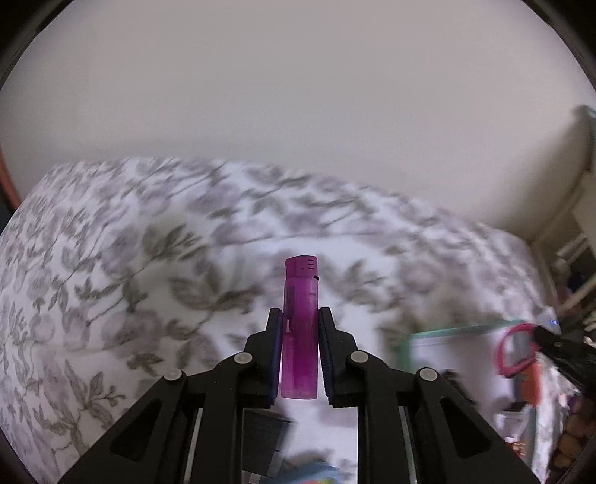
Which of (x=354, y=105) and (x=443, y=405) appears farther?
(x=354, y=105)

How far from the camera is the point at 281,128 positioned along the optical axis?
0.983 feet

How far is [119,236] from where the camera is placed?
0.751ft

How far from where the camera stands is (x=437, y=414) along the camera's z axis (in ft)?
0.16

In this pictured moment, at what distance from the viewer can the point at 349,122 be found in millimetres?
282

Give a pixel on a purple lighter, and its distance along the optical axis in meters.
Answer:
(300, 320), 0.113 meters

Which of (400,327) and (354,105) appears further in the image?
(354,105)

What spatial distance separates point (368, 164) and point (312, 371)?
0.31 metres

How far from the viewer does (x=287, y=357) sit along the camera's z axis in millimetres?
108

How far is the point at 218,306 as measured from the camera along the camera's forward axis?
0.20m

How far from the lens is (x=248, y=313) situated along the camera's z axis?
0.20 m

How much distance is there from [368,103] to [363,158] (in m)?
0.09

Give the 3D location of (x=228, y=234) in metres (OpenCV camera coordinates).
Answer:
(-0.078, -0.024, 0.254)

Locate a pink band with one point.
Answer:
(516, 350)

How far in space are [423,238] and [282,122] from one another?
265mm

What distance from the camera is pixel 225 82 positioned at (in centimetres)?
24.9

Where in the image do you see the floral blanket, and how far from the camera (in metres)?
(112, 261), 0.209 metres

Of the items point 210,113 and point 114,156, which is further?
point 114,156

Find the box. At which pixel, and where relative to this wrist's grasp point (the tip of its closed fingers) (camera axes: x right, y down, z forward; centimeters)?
[458, 330], offset (17.0, 4.3, 5.7)

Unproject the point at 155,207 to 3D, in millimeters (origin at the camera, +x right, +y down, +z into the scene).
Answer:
(-194, -66, 264)

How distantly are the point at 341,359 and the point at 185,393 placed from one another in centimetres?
6.0
